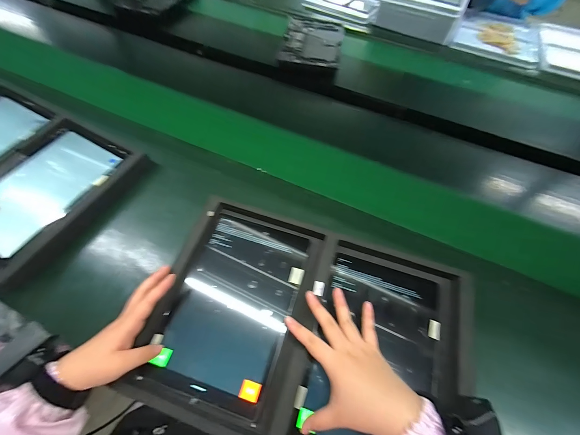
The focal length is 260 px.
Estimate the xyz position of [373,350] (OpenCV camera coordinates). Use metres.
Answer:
(0.104, 0.167, 0.324)

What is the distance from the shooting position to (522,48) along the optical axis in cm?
82.5

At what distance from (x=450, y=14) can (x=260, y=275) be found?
94.4cm

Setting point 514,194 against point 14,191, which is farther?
point 514,194

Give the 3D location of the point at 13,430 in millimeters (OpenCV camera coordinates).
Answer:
(-259, 200, 242)

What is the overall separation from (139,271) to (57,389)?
0.174m

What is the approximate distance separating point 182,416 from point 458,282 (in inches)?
16.59

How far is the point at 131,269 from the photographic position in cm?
42.1

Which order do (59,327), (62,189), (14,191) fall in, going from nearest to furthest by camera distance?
(59,327) < (14,191) < (62,189)

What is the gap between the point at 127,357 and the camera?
12.36 inches

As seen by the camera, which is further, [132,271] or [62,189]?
[62,189]

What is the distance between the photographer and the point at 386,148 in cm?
116.3

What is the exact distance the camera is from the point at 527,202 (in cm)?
104.1

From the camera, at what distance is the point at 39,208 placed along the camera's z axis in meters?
0.496

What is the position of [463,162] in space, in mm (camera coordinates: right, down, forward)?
(763, -240, 1134)

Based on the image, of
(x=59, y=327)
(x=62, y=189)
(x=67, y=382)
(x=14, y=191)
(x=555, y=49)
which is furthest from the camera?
(x=555, y=49)

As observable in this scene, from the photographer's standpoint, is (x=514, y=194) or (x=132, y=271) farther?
(x=514, y=194)

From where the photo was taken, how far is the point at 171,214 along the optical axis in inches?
19.76

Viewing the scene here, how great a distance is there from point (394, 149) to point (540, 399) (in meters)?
0.920

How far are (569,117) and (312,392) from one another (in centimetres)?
117.1

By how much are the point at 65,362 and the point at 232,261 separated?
0.726ft

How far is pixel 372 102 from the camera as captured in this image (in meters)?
1.127

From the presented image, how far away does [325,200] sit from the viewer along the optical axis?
1.935 ft
